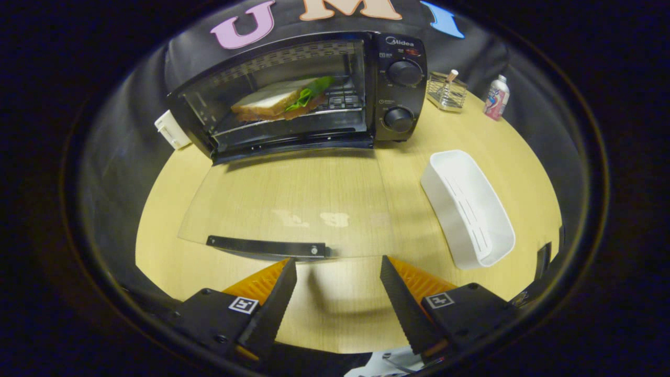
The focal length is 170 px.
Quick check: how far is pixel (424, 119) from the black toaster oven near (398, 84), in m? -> about 0.196 m
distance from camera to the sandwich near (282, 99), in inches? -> about 6.4 in
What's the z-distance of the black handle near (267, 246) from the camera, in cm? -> about 15.6 cm
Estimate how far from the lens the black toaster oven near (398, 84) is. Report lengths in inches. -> about 5.5 in
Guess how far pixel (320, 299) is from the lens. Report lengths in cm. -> about 14.4 cm
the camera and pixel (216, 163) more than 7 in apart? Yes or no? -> yes
